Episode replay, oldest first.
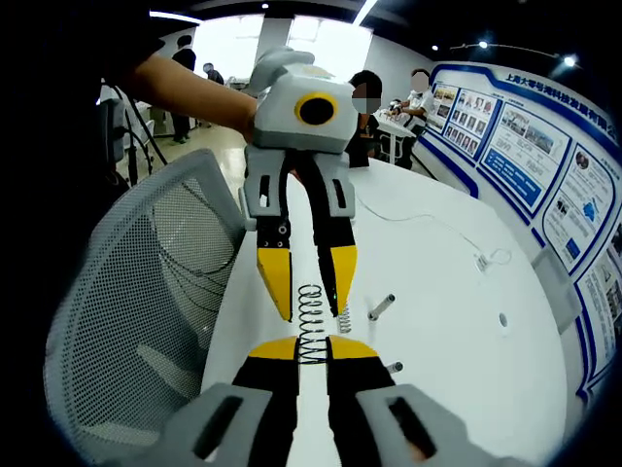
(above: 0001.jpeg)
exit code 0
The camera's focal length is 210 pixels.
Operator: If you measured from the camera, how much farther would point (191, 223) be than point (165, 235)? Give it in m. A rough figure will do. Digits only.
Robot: 0.04
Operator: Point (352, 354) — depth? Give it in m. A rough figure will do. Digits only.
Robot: 0.09
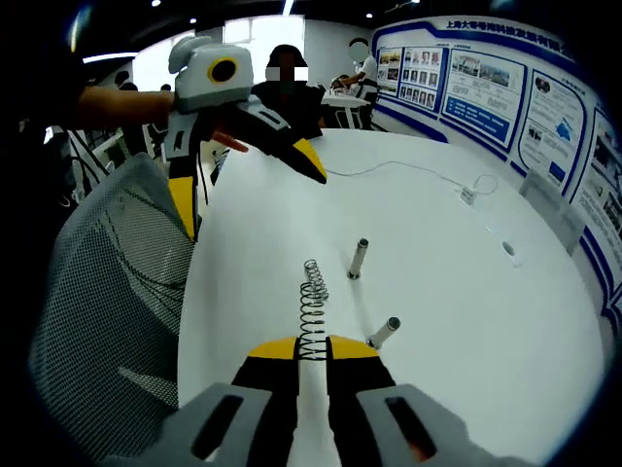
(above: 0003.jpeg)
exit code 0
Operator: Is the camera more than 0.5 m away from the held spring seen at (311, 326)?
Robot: no
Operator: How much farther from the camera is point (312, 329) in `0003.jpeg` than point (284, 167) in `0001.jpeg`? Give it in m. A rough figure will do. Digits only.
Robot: 0.04
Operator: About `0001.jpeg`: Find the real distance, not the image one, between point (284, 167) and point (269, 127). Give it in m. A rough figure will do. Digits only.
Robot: 0.04
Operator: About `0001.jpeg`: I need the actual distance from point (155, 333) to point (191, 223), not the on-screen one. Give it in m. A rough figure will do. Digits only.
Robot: 0.17
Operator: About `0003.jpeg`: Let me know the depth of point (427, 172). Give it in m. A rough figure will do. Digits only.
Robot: 0.50
